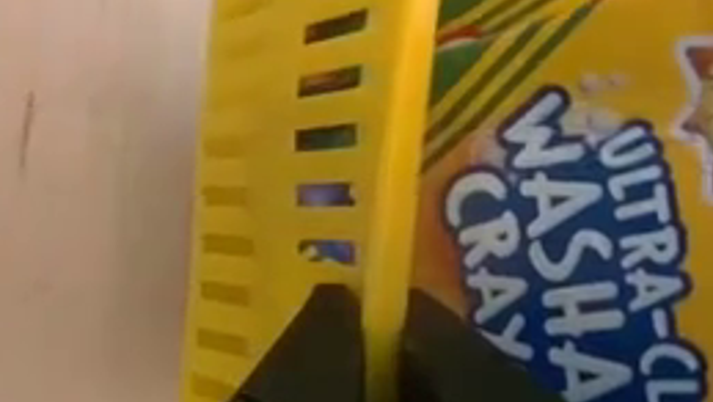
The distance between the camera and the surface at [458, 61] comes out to 12.0 cm.
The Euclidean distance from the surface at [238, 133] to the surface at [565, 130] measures 4.8 cm.
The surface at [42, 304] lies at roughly 16.5 cm from the camera.
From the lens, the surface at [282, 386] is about 7.7 cm away.
